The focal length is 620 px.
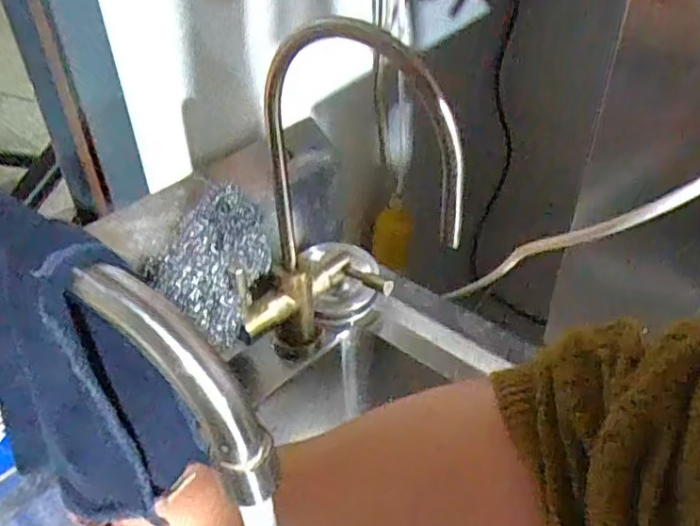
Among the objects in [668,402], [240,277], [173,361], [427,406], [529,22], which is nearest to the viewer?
[173,361]

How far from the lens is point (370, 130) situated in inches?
26.83

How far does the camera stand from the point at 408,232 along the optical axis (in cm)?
73.4

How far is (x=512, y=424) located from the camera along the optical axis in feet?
0.839

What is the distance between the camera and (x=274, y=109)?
0.415 meters

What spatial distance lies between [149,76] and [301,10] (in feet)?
0.471

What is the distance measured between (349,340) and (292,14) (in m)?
0.291

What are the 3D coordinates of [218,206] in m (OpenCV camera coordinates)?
(-0.101, -0.043, 0.470)

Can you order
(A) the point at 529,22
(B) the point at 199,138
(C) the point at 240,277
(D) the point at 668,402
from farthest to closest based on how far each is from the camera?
(A) the point at 529,22
(B) the point at 199,138
(C) the point at 240,277
(D) the point at 668,402

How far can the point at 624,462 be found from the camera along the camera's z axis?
0.219 meters

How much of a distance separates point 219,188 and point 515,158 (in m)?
0.538

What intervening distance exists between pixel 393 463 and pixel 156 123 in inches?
13.48

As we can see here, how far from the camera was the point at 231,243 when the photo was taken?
46.3 cm

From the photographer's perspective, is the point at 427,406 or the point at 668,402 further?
the point at 427,406

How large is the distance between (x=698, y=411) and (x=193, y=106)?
16.16 inches

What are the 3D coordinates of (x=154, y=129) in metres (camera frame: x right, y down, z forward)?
(-0.162, -0.111, 0.510)

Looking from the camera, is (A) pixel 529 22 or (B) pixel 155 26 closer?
(B) pixel 155 26

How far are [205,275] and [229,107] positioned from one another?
0.158 m

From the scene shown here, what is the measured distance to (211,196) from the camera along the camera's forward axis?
46.9cm

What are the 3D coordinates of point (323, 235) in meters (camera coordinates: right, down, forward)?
(-0.026, -0.027, 0.601)

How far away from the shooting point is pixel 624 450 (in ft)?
0.718

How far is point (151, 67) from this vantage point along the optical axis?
1.572ft

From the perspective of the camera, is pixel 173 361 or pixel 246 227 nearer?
pixel 173 361
